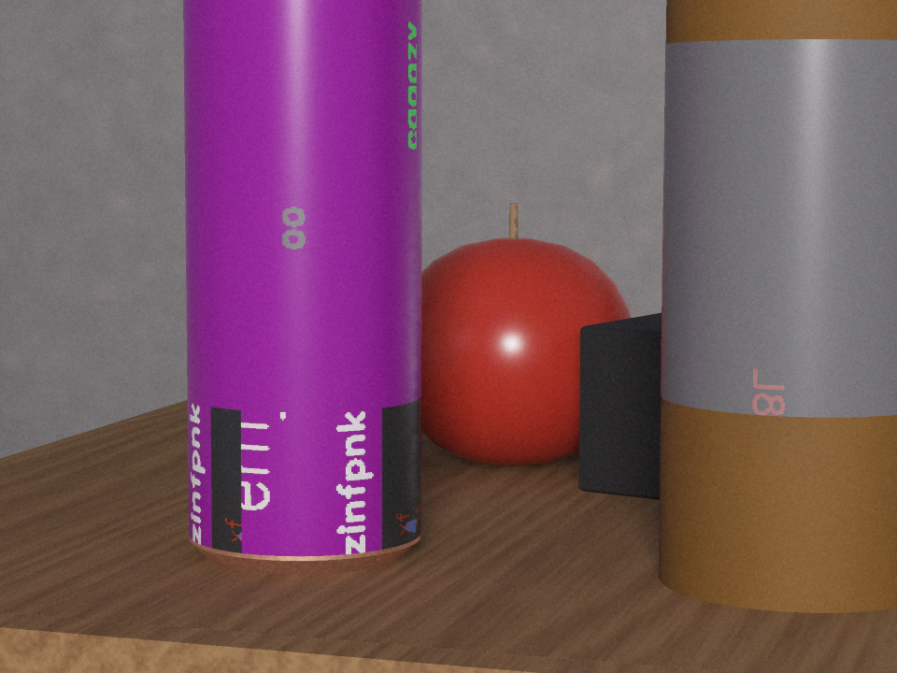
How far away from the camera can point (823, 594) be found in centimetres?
41.9

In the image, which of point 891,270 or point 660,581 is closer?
point 891,270

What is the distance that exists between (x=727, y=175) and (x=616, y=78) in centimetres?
308.1

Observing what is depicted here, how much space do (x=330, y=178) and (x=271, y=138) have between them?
0.015 m

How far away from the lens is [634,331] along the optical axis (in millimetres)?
541

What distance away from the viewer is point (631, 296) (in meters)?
3.493

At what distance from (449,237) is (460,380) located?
3026 mm

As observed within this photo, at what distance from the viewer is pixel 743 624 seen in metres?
0.410

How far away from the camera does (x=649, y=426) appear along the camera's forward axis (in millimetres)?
541

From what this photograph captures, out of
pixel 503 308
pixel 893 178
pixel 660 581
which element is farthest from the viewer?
pixel 503 308

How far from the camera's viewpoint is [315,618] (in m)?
0.414

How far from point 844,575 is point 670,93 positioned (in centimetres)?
10.6

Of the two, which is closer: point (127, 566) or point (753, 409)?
point (753, 409)

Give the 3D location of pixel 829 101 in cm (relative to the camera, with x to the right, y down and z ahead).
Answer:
(7.5, -4.6, 40.9)

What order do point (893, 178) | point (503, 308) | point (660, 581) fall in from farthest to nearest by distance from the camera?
point (503, 308) > point (660, 581) > point (893, 178)

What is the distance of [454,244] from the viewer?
3.583 m

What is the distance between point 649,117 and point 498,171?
0.279 m

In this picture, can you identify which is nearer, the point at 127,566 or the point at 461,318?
the point at 127,566

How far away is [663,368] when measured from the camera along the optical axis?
44.1 cm

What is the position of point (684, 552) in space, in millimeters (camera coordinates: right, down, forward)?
(49, 45, 434)

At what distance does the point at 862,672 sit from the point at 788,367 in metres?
0.068

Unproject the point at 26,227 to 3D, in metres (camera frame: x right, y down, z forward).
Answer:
(-0.783, -0.202, 3.844)

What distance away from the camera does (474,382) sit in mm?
562
